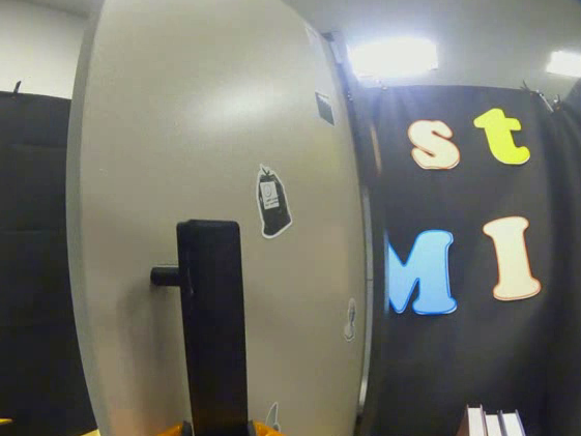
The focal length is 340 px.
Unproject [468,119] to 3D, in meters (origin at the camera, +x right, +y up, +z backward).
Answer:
(0.735, 0.476, -1.157)

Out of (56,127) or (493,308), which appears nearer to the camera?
(56,127)

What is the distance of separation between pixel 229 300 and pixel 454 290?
1013 mm

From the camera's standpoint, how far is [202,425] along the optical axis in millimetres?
96

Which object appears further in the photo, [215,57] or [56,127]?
[56,127]

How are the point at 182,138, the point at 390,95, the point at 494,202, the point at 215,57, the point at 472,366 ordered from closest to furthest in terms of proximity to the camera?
the point at 182,138
the point at 215,57
the point at 472,366
the point at 494,202
the point at 390,95

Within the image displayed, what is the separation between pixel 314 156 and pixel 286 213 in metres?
0.086

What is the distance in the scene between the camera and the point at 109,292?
0.099m

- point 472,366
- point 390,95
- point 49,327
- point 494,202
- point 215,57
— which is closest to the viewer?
point 215,57

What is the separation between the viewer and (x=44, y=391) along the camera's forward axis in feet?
1.490

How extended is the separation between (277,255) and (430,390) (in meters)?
0.921

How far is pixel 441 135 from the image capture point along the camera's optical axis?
116.7cm

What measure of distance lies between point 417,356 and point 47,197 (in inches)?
43.09

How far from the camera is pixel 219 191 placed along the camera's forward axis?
0.161 metres

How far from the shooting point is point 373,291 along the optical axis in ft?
1.315

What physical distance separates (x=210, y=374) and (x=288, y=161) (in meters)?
0.175

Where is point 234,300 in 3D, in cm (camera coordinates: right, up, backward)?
(-2.0, -3.4, -11.5)

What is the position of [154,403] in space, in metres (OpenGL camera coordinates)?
(-0.051, -0.082, -0.103)

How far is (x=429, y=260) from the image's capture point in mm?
1016

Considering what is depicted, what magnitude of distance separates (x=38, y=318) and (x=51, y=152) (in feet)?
1.378

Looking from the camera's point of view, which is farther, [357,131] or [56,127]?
[56,127]

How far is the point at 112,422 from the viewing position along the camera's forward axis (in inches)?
3.32

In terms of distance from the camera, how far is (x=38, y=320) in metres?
0.501
